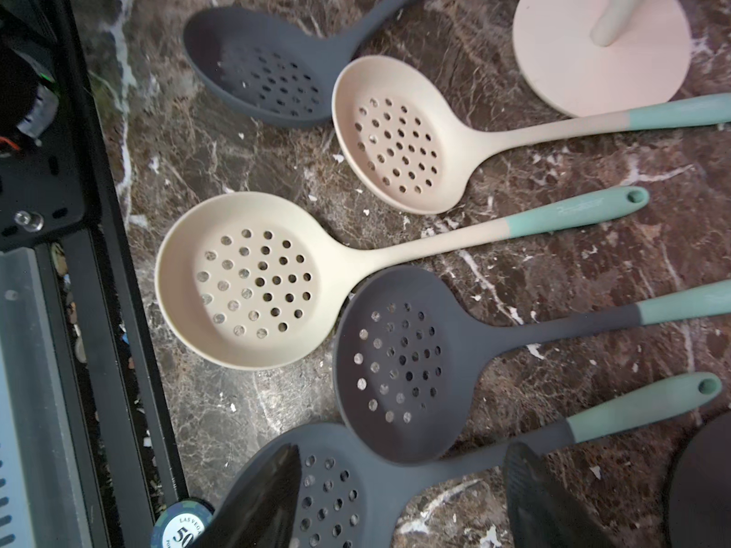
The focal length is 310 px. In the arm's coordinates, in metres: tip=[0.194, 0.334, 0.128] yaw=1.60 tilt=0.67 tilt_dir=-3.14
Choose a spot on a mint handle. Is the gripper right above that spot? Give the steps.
Mint handle: at (673, 396)
Spot straight below the gripper: (398, 407)
Error right in the picture ~ 0.176 m
Error up in the picture ~ 0.004 m
Picture right, in the arm's axes = (cos(yaw), sin(yaw)) = (cos(1.60), sin(1.60)) = (-0.029, 1.000)
Picture up, in the arm's axes = (-sin(yaw), cos(yaw)) = (-1.000, -0.029)
Move = error right * picture right + error up * picture up = 0.176 * (-0.029, 1.000) + 0.004 * (-1.000, -0.029) = (-0.009, 0.176) m
New position = tip + move = (0.194, 0.334) + (-0.009, 0.176) = (0.185, 0.510) m
Distance to move = sqrt((-0.009)**2 + 0.176**2) = 0.176 m
Lined up (within 0.02 m)? 0.176 >= 0.02, so no
